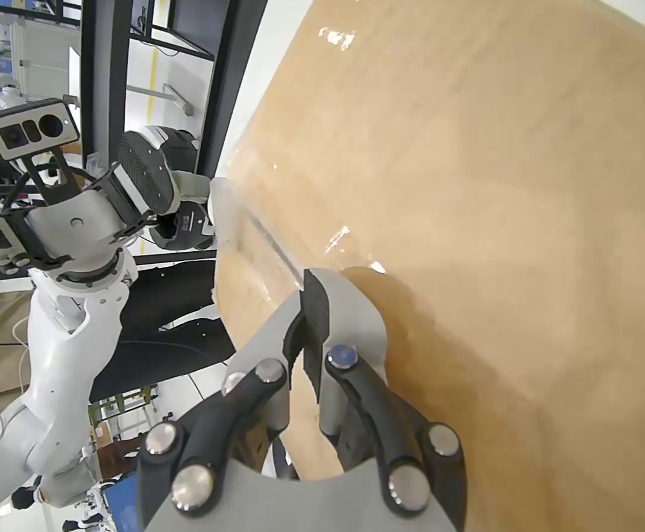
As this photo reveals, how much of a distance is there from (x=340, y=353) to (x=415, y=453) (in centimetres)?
2.9

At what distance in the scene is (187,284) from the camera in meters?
0.777

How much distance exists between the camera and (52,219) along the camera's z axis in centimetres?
20.1

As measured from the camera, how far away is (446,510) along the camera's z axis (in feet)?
0.185

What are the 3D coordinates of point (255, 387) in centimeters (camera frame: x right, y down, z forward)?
(-1.9, 3.4, 7.9)

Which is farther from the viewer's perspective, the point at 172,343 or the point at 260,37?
the point at 172,343

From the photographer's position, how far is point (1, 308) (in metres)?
0.565

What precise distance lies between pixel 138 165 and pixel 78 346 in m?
0.269

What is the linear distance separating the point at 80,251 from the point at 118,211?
0.041 meters

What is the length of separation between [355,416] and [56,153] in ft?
1.068

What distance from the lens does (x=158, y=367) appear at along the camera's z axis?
708 millimetres

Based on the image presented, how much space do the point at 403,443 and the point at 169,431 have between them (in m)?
0.054

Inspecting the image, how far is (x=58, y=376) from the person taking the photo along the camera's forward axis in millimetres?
344

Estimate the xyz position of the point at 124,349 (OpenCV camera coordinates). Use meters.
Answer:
(-0.472, 0.204, 0.666)

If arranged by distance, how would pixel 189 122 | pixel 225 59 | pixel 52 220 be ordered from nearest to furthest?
pixel 52 220, pixel 225 59, pixel 189 122

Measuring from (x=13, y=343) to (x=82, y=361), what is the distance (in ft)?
1.236

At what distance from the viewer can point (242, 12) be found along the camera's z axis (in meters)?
0.760

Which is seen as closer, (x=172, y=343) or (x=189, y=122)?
(x=172, y=343)

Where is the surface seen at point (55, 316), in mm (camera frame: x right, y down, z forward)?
(-314, 60, 323)

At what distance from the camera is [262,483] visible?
5.8 cm

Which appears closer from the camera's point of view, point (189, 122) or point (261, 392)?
point (261, 392)

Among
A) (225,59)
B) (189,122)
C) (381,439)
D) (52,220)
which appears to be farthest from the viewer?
(189,122)

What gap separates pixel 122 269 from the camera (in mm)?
319
